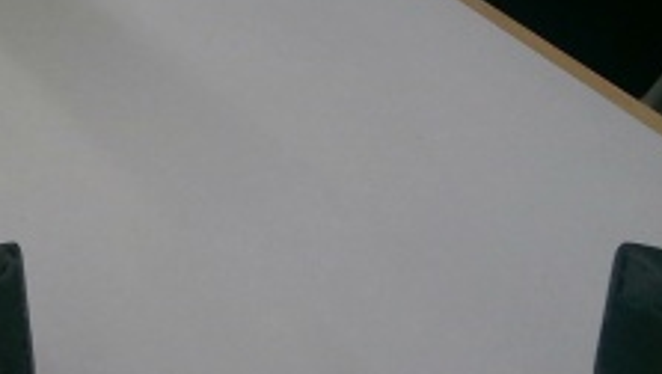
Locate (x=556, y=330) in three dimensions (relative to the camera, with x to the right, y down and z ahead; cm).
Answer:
(7.6, 5.0, 22.7)

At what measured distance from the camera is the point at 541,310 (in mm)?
232

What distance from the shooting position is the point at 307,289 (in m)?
0.20

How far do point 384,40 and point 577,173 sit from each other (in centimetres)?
12.2

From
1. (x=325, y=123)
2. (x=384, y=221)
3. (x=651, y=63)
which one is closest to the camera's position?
(x=384, y=221)

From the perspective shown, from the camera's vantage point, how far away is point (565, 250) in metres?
0.27

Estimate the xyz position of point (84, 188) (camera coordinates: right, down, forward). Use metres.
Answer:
(-0.076, 0.000, 0.192)

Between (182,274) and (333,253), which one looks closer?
(182,274)

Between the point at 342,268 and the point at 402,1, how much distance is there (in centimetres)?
25.3

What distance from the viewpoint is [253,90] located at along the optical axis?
272mm

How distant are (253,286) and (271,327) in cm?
1.5

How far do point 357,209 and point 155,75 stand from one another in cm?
9.6

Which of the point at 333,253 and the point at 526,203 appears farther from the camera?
the point at 526,203

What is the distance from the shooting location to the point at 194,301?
176mm

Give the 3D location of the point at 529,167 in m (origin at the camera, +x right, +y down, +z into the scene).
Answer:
(0.090, -0.008, 0.311)

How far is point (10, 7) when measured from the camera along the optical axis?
9.88 inches

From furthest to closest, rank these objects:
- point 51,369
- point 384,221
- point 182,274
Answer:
point 384,221 → point 182,274 → point 51,369

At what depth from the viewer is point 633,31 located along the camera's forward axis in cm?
160.7

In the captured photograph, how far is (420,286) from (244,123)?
93 millimetres

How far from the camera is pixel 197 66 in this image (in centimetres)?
27.1

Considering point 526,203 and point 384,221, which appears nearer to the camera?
point 384,221

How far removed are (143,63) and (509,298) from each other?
166 millimetres

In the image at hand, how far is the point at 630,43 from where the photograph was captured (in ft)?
5.30
